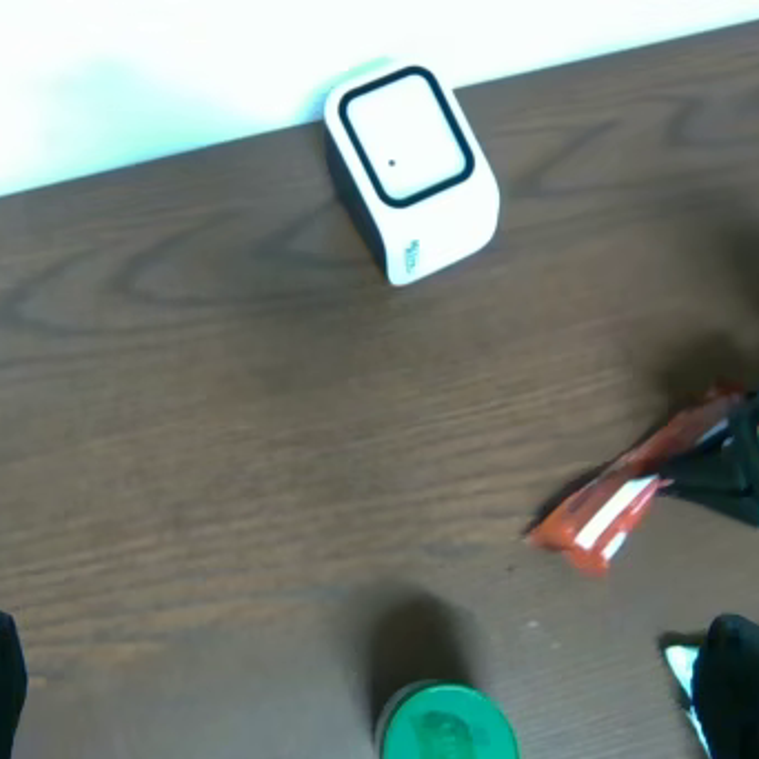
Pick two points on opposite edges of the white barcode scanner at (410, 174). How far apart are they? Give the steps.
Physical span ≈ 13.7 cm
Edge pixels: (362, 76), (454, 261)
Span in pixels = √((454 - 362)² + (261 - 76)²) = 207 px
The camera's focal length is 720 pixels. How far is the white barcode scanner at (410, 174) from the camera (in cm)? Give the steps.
Distance = focal length × physical span / span in pixels = 720 × 13.7 / 207 = 47.7 cm
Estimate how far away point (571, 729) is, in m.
0.421
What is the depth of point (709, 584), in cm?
45.0
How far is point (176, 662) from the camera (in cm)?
43.2
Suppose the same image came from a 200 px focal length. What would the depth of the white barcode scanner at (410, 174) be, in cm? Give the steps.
Distance = focal length × physical span / span in pixels = 200 × 13.7 / 207 = 13.2 cm
